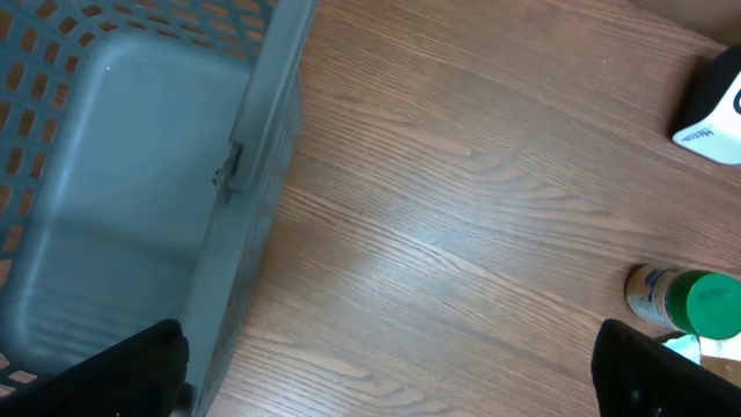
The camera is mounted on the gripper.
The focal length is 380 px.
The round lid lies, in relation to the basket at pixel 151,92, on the right side of it in the image.
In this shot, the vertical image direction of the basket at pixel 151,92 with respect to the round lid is up.
